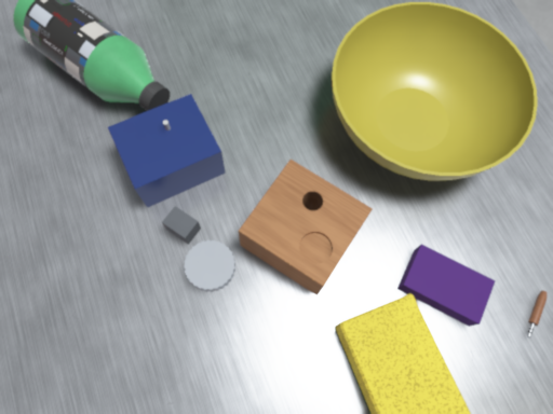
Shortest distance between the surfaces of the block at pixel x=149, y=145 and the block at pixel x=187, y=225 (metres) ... 0.02
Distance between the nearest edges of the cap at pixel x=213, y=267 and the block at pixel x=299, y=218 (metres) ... 0.01
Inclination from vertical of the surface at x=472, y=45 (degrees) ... 24
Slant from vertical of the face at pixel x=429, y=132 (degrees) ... 90
